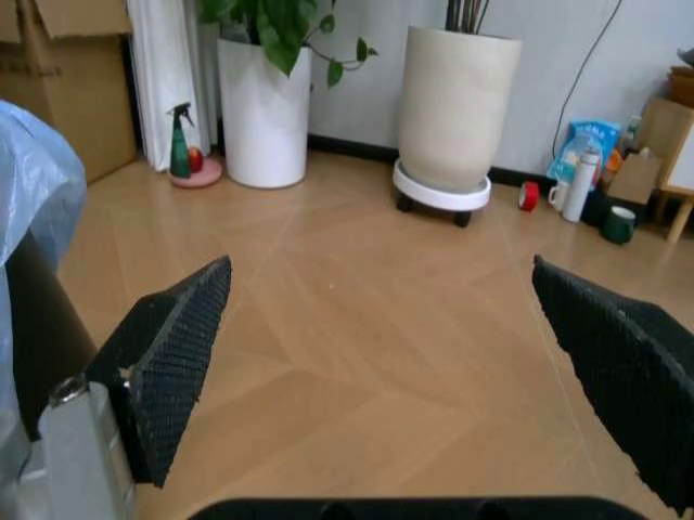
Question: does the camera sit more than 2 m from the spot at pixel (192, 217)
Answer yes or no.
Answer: no

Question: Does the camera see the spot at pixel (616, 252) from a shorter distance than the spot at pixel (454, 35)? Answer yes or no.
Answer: no

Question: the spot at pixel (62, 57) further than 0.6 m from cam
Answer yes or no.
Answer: yes

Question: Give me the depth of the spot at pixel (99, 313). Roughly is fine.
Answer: 0.85 m

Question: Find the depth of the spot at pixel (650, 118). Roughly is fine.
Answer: 1.48 m

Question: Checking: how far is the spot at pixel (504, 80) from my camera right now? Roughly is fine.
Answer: 1.19 m

